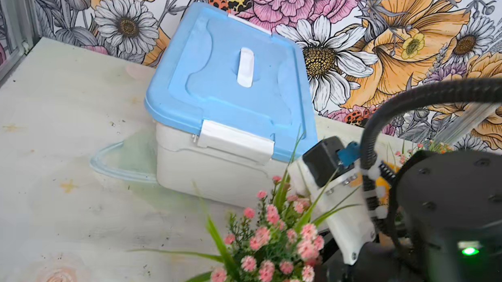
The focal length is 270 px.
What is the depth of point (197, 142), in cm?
33.8
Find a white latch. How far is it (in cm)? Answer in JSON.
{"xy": [225, 138], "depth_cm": 32.9}
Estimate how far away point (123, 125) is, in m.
0.502
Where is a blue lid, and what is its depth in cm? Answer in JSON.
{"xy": [195, 91], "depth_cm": 35.8}
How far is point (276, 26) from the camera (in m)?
0.640
